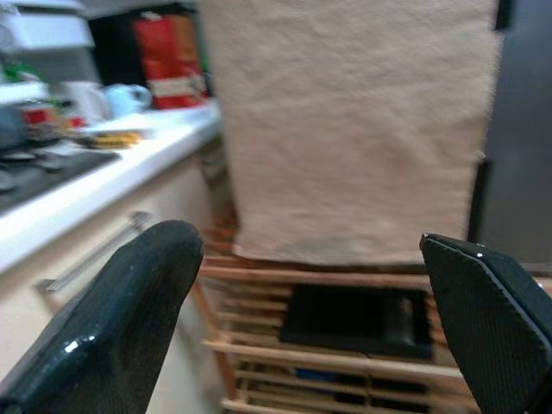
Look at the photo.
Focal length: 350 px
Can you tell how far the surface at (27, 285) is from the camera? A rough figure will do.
40 centimetres.

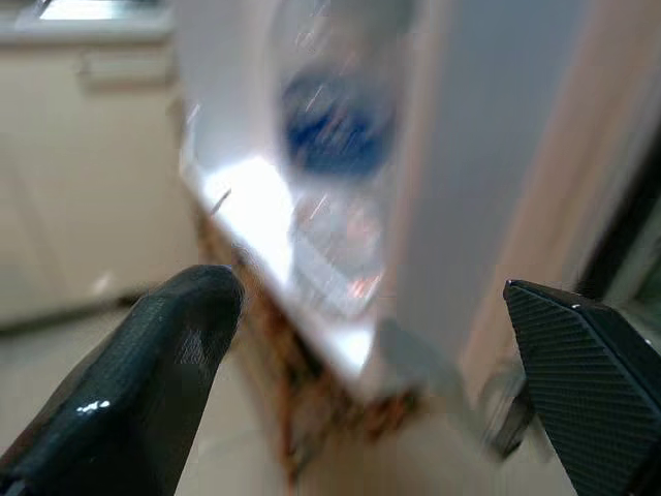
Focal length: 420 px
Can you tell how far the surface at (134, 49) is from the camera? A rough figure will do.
85 centimetres.

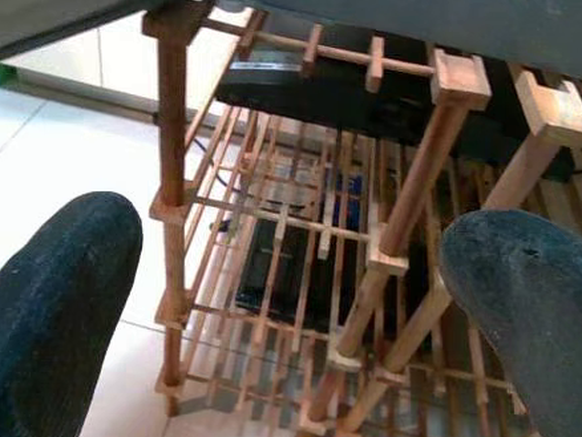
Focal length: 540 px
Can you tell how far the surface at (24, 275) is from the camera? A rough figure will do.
7 centimetres.

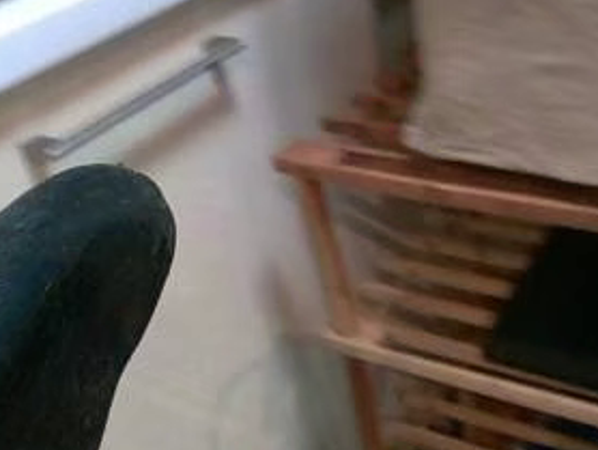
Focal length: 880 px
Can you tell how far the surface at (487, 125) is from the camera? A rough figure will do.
55 centimetres.

